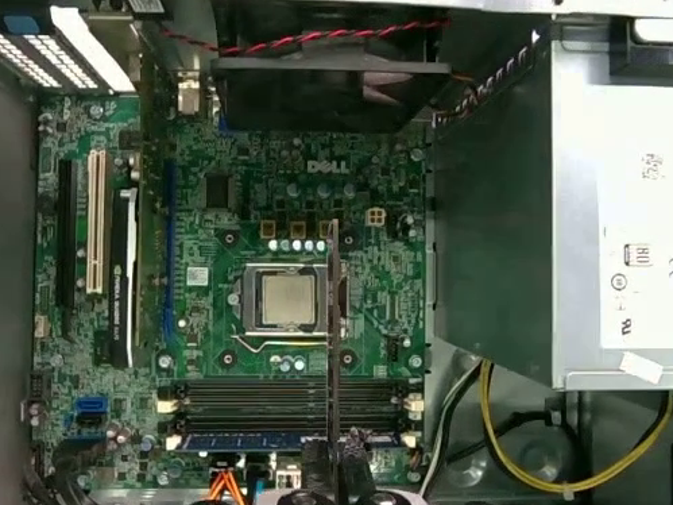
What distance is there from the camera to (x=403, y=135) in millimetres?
348

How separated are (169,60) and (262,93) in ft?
0.278

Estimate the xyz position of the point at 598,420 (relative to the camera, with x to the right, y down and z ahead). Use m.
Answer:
(0.164, 0.106, 0.345)

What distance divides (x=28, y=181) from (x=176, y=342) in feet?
0.437

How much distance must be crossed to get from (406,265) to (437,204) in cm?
4.5

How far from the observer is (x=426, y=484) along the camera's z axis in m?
0.332

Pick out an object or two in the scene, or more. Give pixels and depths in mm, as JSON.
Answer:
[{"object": "processor socket", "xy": [282, 299], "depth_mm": 330}, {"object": "blue-labelled module", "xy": [263, 438], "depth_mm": 319}]

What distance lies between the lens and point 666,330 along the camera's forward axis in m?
0.212

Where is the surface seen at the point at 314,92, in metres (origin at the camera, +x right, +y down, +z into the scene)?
(-0.009, -0.067, 0.225)

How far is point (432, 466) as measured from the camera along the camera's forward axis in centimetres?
33.7

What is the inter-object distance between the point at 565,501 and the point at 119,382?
0.298 metres

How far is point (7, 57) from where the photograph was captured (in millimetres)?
261

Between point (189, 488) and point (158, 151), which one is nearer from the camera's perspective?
point (158, 151)

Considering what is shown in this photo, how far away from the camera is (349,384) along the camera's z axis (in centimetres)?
33.5

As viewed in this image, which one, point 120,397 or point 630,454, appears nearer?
point 630,454

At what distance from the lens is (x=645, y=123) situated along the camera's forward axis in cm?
21.4

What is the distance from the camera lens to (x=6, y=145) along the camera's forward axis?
28.7cm

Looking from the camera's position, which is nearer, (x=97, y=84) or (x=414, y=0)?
(x=414, y=0)
